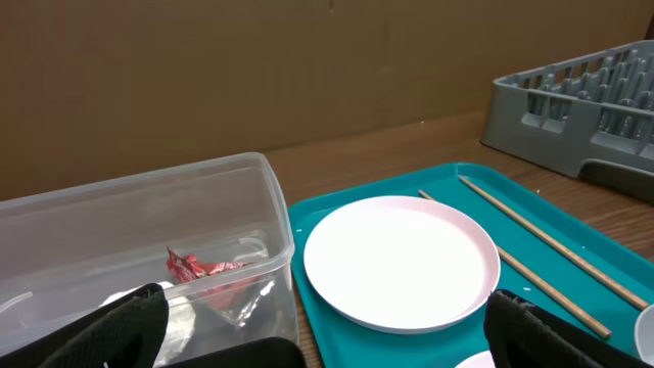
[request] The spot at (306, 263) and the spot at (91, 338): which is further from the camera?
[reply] the spot at (306, 263)
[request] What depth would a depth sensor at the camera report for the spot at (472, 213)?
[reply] about 40.2 centimeters
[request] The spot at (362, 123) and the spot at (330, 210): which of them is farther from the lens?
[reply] the spot at (362, 123)
